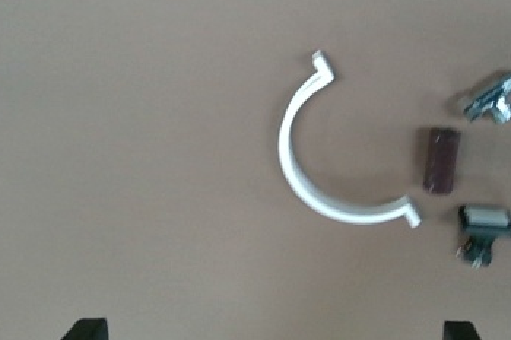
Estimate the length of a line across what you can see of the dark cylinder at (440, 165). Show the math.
Actual size: about 6.3 cm
Endpoints: (437, 192), (445, 128)
Size in the image = sqrt((445 - 437)^2 + (192 - 128)^2) = 64 px
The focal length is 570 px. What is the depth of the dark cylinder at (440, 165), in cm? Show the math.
Depth = focal length * actual size / size in the image = 570 * 6.3 / 64 = 56.1 cm
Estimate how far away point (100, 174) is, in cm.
59.7
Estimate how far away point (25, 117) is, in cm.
58.1
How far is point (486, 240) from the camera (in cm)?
57.5
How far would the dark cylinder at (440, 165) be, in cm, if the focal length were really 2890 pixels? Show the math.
Depth = focal length * actual size / size in the image = 2890 * 6.3 / 64 = 284.5 cm
